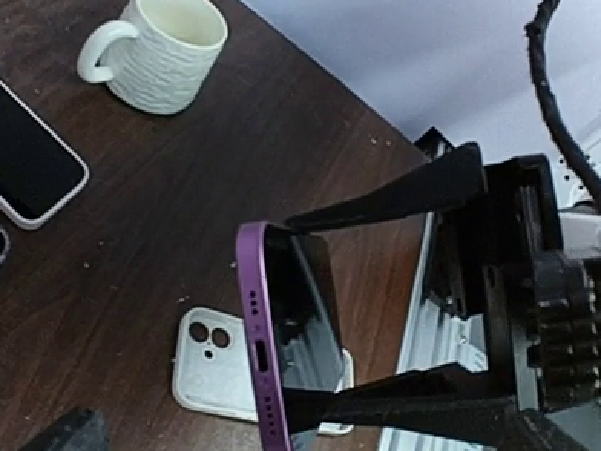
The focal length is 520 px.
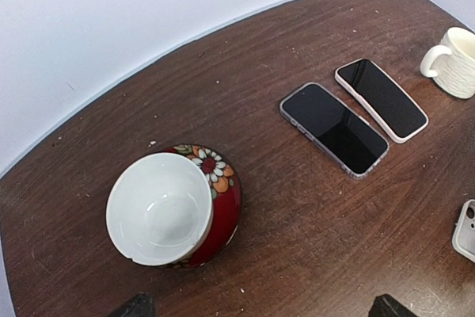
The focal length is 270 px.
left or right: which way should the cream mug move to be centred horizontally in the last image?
Left
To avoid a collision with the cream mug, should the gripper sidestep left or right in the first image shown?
Right
